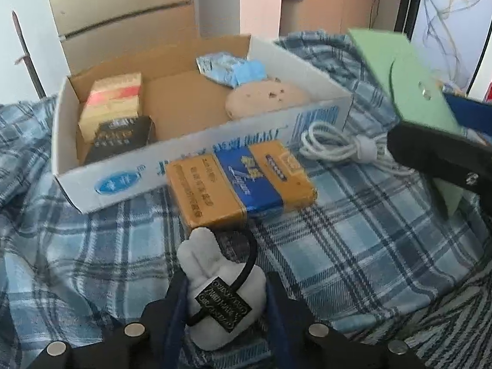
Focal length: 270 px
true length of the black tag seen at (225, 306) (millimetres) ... 20
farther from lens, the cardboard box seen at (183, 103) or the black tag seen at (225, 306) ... cardboard box
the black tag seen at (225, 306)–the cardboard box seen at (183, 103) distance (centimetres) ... 21.5
